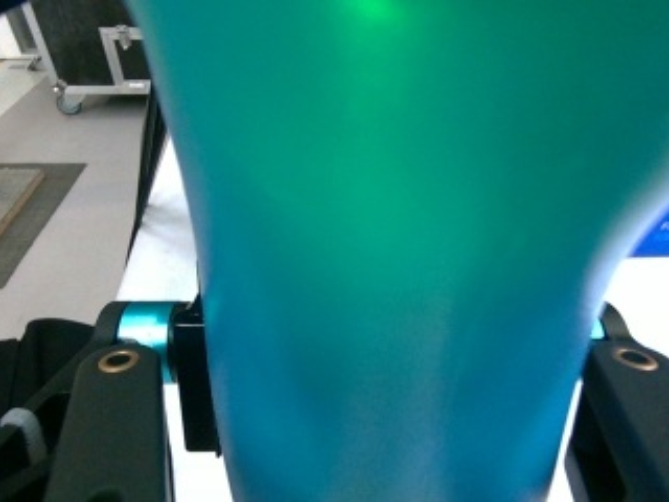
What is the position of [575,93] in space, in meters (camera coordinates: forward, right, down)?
(0.040, 0.020, -0.013)

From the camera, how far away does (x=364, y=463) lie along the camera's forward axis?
0.06 meters

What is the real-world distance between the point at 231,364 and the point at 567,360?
0.149 feet

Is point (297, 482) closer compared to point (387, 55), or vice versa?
point (387, 55)

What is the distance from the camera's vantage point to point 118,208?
4.610 feet

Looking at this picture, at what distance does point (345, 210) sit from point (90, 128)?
6.871ft

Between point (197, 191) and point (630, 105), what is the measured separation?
45 mm

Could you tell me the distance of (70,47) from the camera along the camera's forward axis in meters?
1.74

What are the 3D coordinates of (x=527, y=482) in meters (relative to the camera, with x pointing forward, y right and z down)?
(0.071, 0.029, 0.035)

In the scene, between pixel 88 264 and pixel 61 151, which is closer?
pixel 88 264

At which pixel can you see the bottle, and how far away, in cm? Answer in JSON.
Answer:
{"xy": [400, 229], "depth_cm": 4.6}

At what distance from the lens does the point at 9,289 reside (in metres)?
1.13

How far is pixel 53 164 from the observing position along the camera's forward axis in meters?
1.60

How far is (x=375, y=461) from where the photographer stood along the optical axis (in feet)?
0.20

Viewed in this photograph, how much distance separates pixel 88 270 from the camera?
3.920ft

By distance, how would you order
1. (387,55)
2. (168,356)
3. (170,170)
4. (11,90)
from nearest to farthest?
1. (387,55)
2. (168,356)
3. (170,170)
4. (11,90)

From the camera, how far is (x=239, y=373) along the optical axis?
0.212 feet

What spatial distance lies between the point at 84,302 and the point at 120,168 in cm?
65.2
